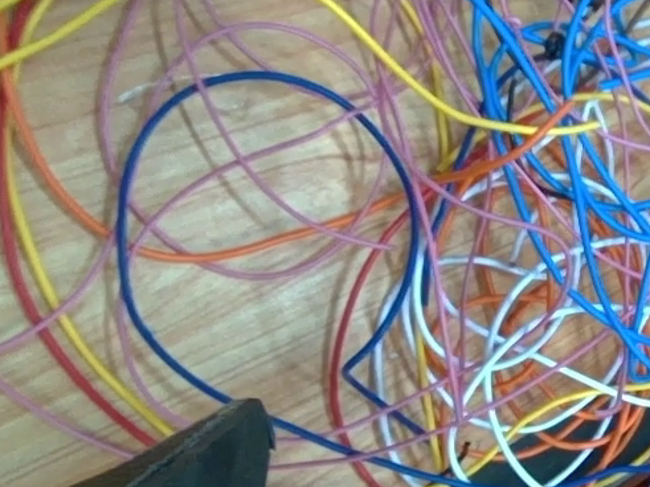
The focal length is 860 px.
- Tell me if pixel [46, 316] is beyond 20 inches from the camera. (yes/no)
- no
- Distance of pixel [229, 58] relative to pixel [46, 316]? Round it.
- approx. 3 inches
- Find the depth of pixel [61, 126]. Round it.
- approx. 8 inches
